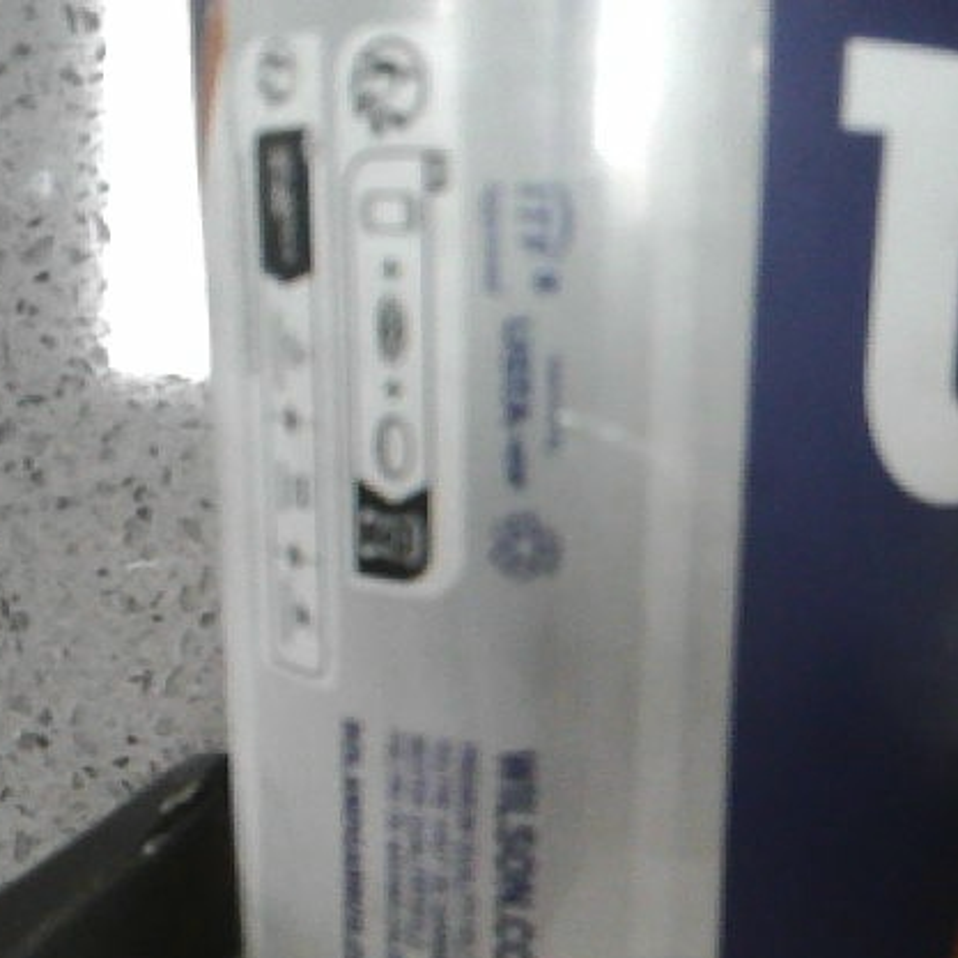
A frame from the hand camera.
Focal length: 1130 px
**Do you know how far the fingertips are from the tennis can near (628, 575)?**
53 mm

